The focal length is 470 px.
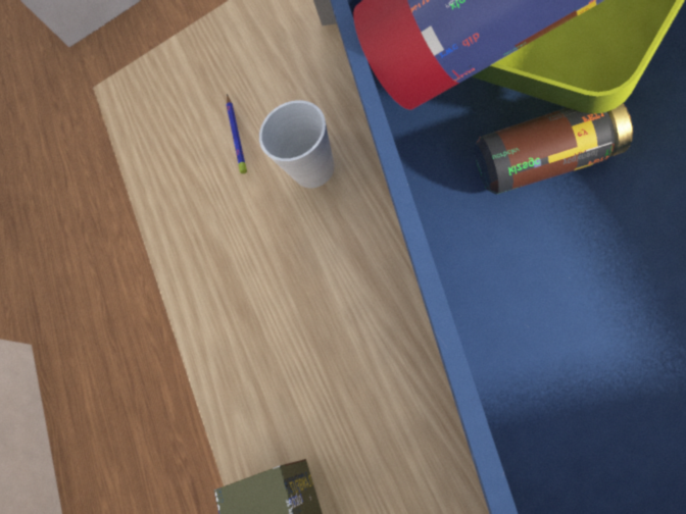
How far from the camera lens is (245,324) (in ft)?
1.714

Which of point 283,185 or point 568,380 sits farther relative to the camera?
point 283,185

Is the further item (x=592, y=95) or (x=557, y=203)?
(x=557, y=203)

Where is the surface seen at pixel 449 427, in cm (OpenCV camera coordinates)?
(9.9, 16.0, 44.4)

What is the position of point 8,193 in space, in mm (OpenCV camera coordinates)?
(-1267, -242, 1678)

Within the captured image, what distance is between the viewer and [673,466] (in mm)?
397

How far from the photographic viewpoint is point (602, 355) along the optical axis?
1.423 ft

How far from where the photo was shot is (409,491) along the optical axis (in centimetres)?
43.4

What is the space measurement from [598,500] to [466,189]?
307 millimetres

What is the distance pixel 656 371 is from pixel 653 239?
12.2 cm

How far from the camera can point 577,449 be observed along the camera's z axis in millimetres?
415

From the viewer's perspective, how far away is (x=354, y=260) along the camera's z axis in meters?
0.518

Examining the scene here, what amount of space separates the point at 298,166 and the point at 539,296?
0.896 feet

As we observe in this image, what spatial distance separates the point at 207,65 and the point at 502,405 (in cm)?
58.4

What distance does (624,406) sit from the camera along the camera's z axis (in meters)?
0.418

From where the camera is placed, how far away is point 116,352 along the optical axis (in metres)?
1.356
